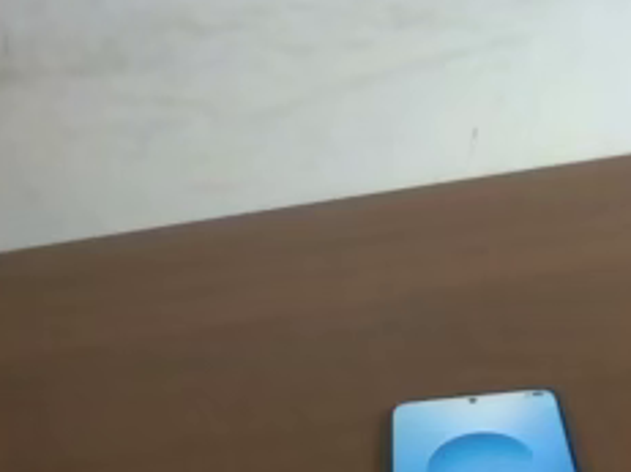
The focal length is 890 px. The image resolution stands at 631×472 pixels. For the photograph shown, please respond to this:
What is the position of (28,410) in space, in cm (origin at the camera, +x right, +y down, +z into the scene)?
(-14.5, 8.9, 45.0)

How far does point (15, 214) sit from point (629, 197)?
41.2 cm

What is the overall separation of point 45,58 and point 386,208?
0.240 meters

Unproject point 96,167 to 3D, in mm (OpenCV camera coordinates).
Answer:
(-146, -45, 611)

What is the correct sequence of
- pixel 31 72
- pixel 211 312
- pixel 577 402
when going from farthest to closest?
pixel 31 72, pixel 211 312, pixel 577 402

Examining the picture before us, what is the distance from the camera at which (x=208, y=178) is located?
2.033 feet

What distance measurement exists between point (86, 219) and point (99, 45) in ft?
0.400

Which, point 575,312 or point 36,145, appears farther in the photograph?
point 36,145

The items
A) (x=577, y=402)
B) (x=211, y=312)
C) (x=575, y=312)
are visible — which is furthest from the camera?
(x=211, y=312)

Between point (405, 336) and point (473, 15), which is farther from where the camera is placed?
point (473, 15)

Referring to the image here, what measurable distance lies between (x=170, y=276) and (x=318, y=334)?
0.130 metres

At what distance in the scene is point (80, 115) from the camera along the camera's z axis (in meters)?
0.596

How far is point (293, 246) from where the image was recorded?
0.577 meters

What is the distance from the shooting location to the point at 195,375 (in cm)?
45.6

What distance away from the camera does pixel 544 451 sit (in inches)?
13.74

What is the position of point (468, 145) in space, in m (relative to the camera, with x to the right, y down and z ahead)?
(0.107, -0.062, 0.621)

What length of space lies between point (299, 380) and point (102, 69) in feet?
0.862

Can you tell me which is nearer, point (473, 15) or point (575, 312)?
point (575, 312)

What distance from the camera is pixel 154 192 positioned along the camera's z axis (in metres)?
0.621

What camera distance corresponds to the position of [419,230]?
1.875 feet

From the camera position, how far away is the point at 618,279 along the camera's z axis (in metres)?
0.479

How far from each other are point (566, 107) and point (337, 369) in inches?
11.12

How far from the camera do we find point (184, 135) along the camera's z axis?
60.5 cm
